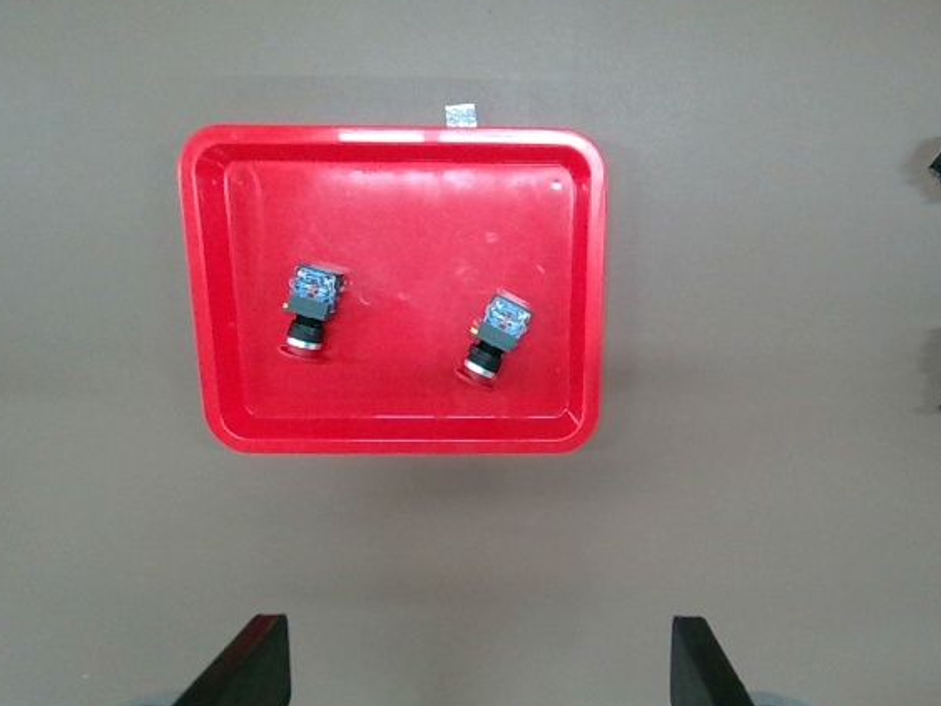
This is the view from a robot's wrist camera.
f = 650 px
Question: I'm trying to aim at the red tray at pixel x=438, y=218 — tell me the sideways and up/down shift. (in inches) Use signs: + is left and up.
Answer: [2.4, 6.6]

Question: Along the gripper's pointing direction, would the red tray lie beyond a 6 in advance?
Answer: Yes.

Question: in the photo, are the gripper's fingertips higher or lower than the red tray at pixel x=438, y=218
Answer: Lower.

